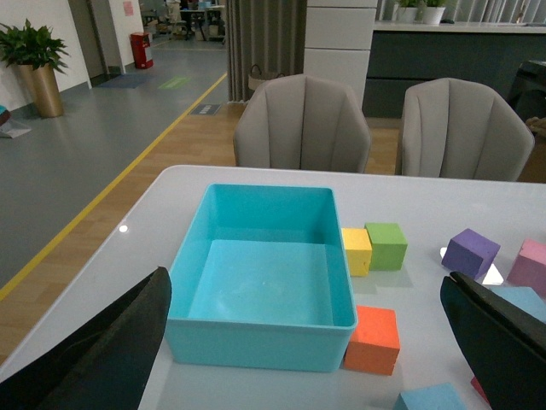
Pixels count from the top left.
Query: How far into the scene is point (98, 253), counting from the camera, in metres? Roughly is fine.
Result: Roughly 0.64 metres from the viewpoint.
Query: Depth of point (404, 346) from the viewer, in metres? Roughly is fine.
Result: Around 0.47 metres.
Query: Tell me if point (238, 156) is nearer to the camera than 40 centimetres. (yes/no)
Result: no
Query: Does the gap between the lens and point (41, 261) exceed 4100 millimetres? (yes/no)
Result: no
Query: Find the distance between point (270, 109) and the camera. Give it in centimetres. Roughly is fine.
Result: It's roughly 100 centimetres from the lens.
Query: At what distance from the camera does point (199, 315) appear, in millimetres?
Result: That's 511 millimetres.
